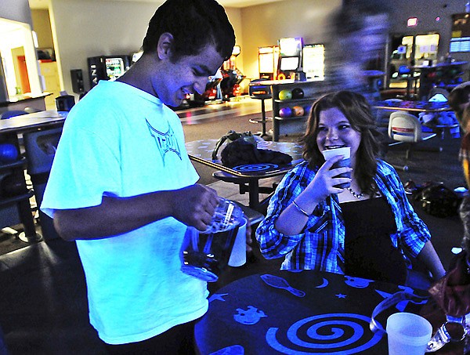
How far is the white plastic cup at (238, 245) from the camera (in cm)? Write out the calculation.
Edges: (246, 219), (233, 267)
Physical span ≈ 12.8 cm
Span in pixels = √((246 − 233)² + (267 − 219)²) = 50 px
Focal length ≈ 410 px
Depth = focal length × physical span / span in pixels = 410 × 12.8 / 50 = 105.0 cm
